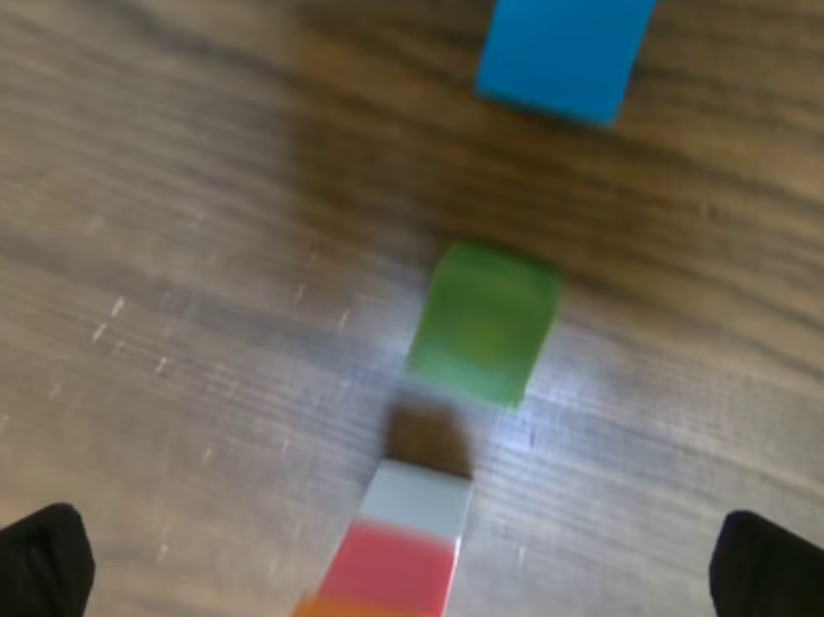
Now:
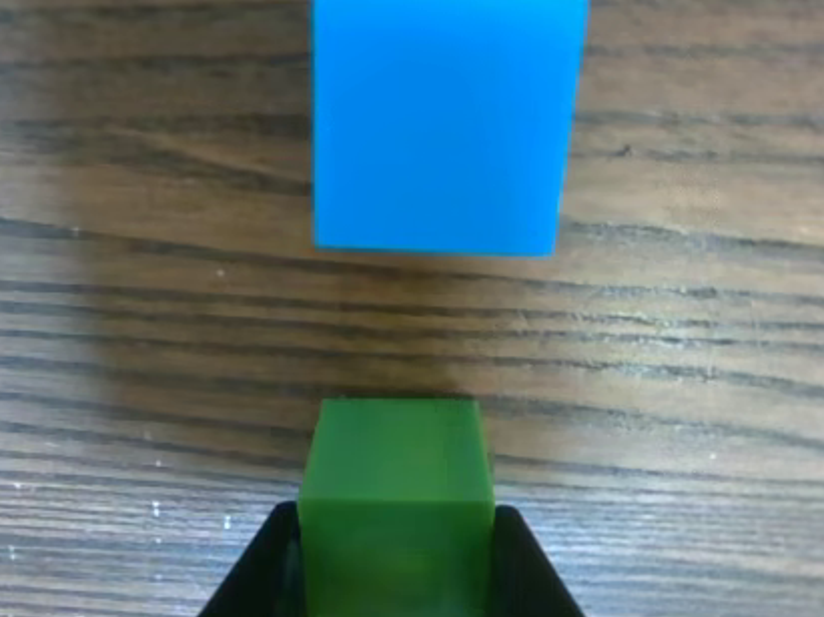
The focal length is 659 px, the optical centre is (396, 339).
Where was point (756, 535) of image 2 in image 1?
[726, 426]
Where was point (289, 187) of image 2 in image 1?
[457, 82]
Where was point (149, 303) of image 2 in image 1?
[344, 140]
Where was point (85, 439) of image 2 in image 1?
[271, 229]
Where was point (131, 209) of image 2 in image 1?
[354, 74]
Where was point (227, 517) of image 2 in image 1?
[347, 310]
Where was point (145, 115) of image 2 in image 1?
[381, 16]
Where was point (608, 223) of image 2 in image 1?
[658, 146]
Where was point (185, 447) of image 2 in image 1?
[335, 251]
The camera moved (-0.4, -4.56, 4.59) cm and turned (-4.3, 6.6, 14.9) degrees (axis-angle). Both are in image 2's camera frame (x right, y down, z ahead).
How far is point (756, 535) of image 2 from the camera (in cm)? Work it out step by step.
Match in image 1: (726, 426)
Lens distortion: small
Corrected for the turn = (726, 426) rotated by (4.3, -6.6, -14.9) degrees = (640, 300)
Disparity in y = 300 - 535 = -235 px
Pixels from centre = 300 - 339 = -39 px
Depth = (focal length * move down - pixels from centre * move ahead) / disparity = (659 * (-4.56) - (-39) * 4.59) / (-235) = (-3005.04 - (-179.01)) / (-235) = -2826.03 / (-235) = 12.0 cm
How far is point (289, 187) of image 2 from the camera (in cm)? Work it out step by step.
Match in image 1: (457, 82)
Lens distortion: small
Corrected for the turn = (457, 82) rotated by (4.3, -6.6, -14.9) degrees = (305, 26)
Disparity in y = 26 - 187 = -161 px
Pixels from centre = 26 - 339 = -313 px
Depth = (focal length * move down - pixels from centre * move ahead) / disparity = (659 * (-4.56) - (-313) * 4.59) / (-161) = (-3005.04 - (-1436.67)) / (-161) = -1568.37 / (-161) = 9.7 cm
